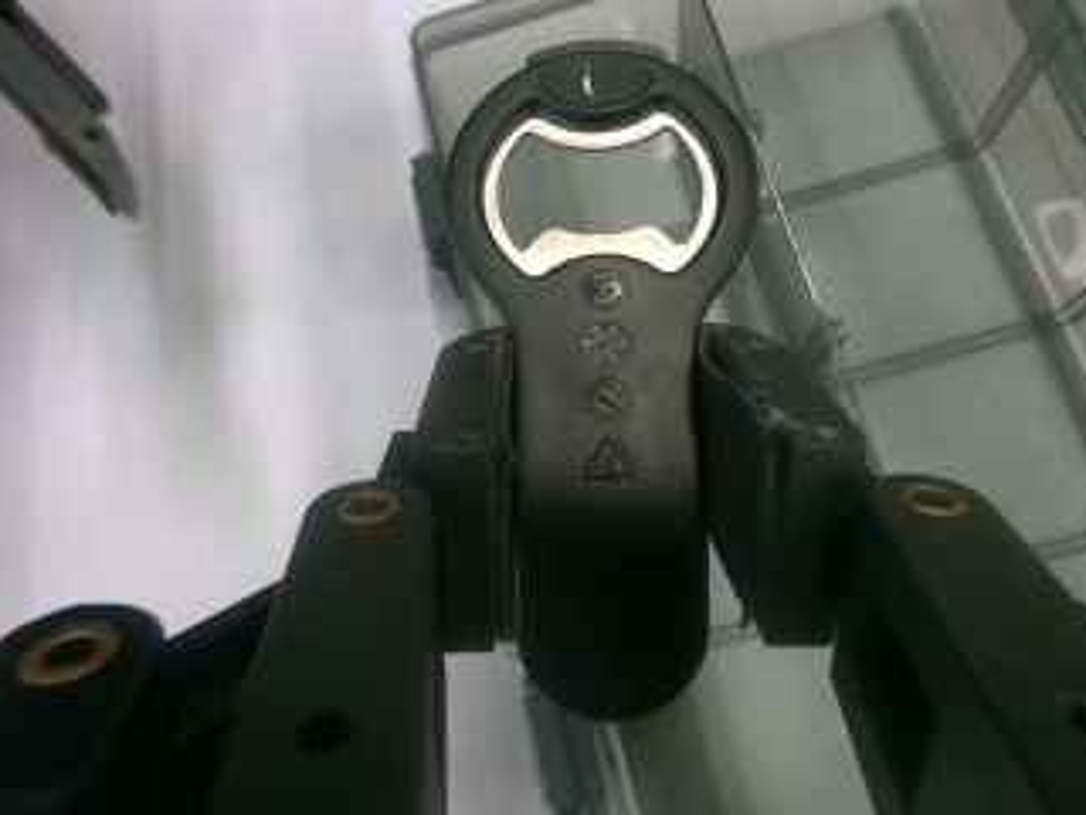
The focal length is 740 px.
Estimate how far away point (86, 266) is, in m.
0.217
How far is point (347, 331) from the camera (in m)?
0.198
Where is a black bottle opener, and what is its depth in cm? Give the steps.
Location: (598, 297)
Edge pixels: (577, 44), (681, 691)
Apparent span = sqrt((681 - 577)^2 + (691 - 44)^2) = 655 px
True span: about 8.3 cm
Depth = focal length * true span / apparent span = 740 * 8.3 / 655 = 9.4 cm
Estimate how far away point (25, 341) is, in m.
0.213
